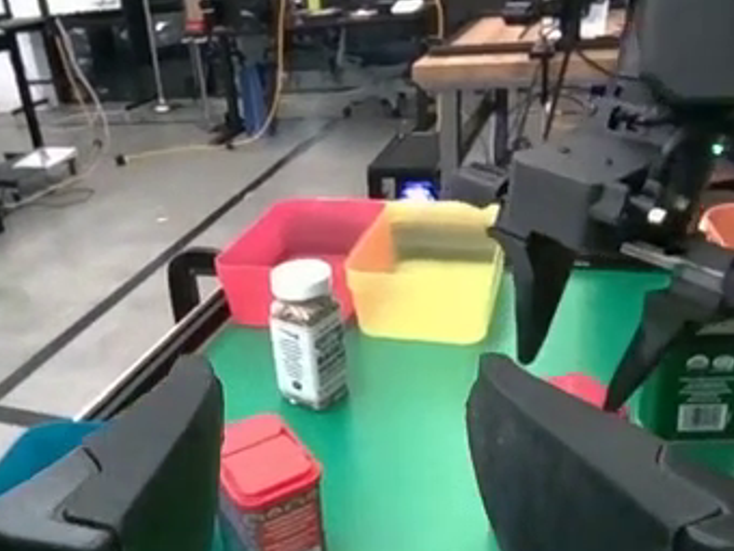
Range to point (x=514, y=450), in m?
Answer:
Maybe 0.09 m.
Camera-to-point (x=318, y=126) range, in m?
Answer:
That's 4.90 m.
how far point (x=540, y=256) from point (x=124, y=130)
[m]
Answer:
My estimate is 5.26 m.
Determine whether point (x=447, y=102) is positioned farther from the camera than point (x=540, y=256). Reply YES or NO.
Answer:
YES
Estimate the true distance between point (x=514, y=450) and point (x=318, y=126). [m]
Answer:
Estimated: 4.94 m.
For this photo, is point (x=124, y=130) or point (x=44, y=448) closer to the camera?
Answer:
Going with point (x=44, y=448).
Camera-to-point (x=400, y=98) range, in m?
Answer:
Roughly 4.94 m from the viewpoint.
